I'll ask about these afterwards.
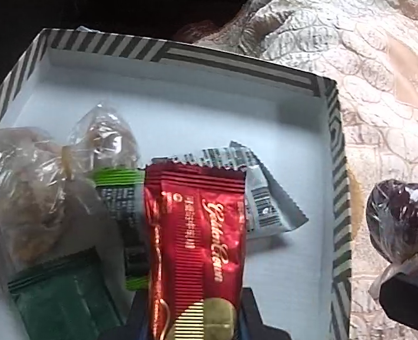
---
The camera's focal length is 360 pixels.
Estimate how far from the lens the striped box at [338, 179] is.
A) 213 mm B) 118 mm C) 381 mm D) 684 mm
A
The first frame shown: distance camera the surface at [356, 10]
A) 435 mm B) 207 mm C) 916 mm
A
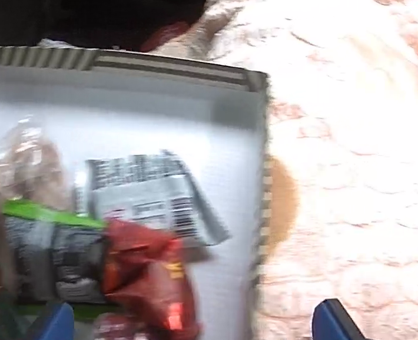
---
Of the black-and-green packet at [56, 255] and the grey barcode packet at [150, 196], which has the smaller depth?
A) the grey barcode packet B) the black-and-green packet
B
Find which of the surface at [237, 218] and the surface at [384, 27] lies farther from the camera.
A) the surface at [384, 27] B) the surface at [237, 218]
A
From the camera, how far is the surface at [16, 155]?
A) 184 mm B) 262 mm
A
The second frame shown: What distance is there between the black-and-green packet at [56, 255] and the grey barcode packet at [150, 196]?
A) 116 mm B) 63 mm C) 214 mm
B
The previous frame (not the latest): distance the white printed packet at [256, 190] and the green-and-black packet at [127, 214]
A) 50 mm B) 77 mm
B
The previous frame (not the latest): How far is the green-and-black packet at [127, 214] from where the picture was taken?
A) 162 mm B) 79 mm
A
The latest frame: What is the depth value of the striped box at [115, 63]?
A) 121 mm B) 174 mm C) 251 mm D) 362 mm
C
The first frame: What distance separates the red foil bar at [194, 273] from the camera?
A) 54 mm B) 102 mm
B
